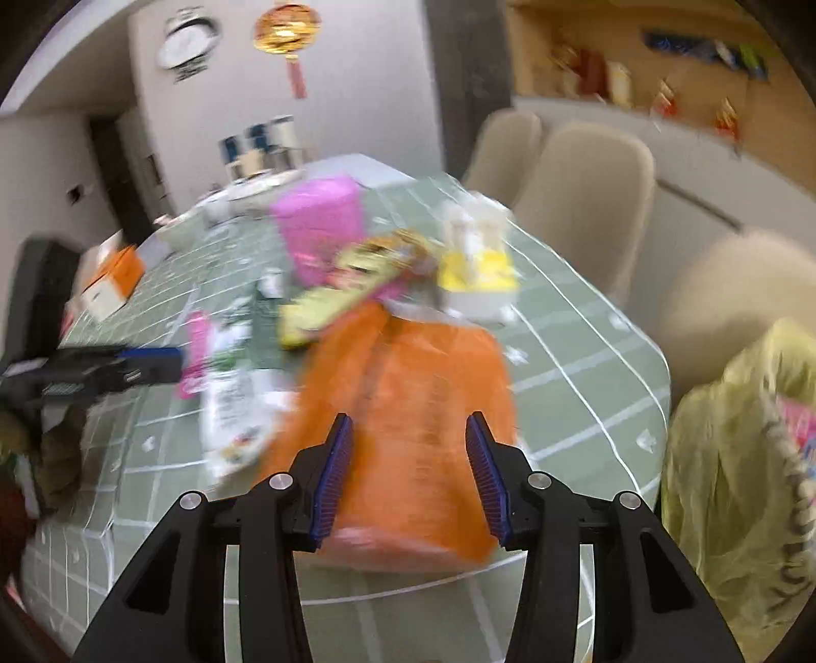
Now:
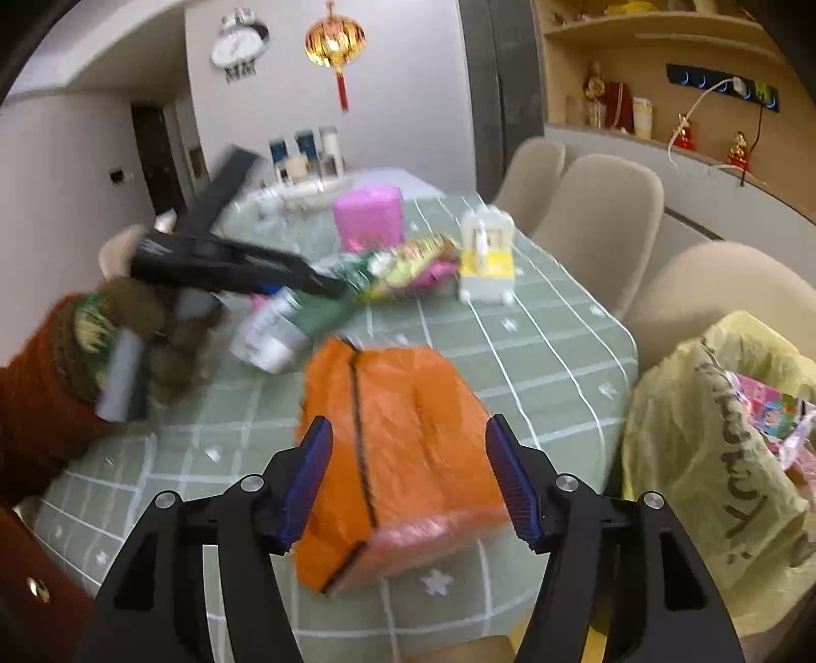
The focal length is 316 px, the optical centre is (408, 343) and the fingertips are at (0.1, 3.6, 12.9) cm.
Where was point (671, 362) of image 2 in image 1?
[718, 398]
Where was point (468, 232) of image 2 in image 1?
[448, 226]
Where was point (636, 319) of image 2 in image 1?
[666, 332]
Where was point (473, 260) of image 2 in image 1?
[459, 265]
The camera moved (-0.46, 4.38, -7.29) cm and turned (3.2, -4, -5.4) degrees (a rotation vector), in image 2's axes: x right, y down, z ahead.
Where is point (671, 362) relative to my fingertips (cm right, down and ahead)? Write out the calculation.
In image 1: (718, 398)
Lens distortion: too large to triangulate
Depth by eye ≈ 17.6 cm
Right of the camera ≈ 19.8 cm
Down from the camera ≈ 1.4 cm
Offset = (right, down, depth) − fingertips = (19.8, 1.4, 17.6) − (0.1, 3.6, 12.9) = (19.7, -2.2, 4.7) cm
Between the fingers? no
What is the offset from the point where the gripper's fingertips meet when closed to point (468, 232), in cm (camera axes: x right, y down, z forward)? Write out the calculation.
In image 1: (448, 226)
Lens distortion: too large to triangulate
Depth by eye ≈ 31.9 cm
Right of the camera ≈ 6.4 cm
Down from the camera ≈ -11.9 cm
Offset = (right, down, depth) − fingertips = (6.4, -11.9, 31.9) − (0.1, 3.6, 12.9) = (6.3, -15.5, 19.0) cm
Between the fingers? no
